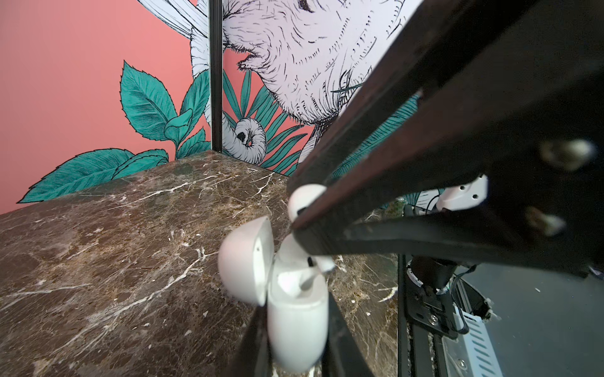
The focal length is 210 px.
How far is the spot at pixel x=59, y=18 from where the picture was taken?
17.1 inches.
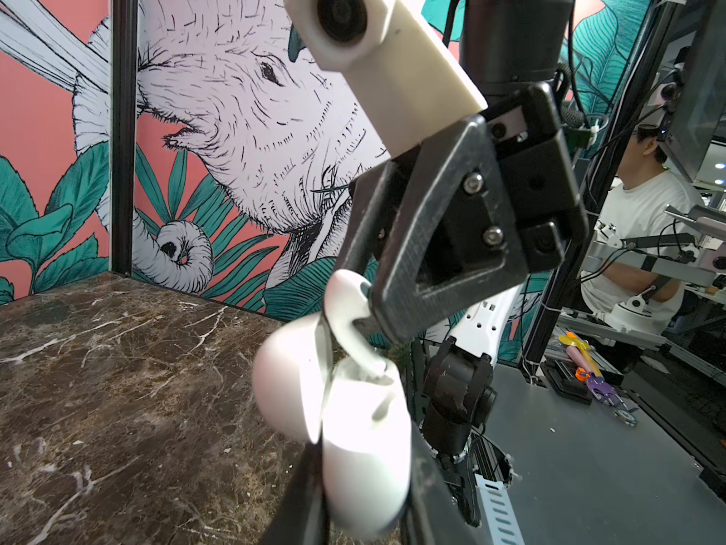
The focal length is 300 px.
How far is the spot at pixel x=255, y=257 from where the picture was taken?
29.5 inches.
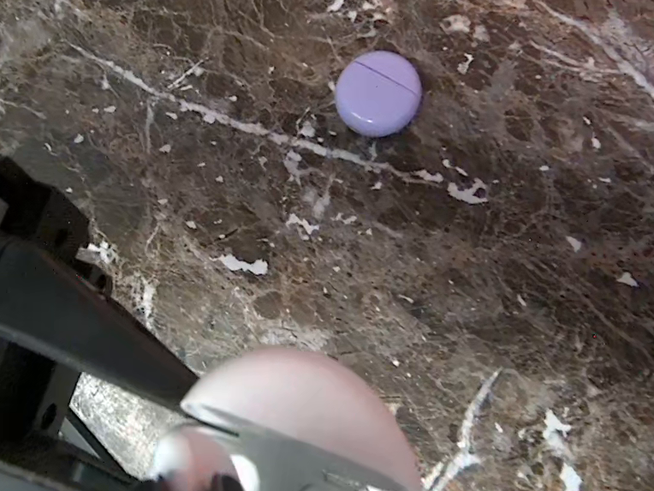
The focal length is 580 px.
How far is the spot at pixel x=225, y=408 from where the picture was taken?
4.6 inches.
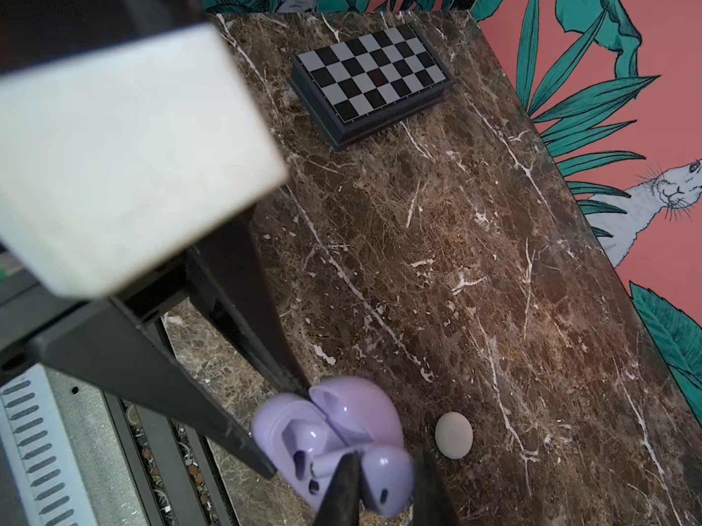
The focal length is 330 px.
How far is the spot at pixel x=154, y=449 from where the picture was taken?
12.7 inches.
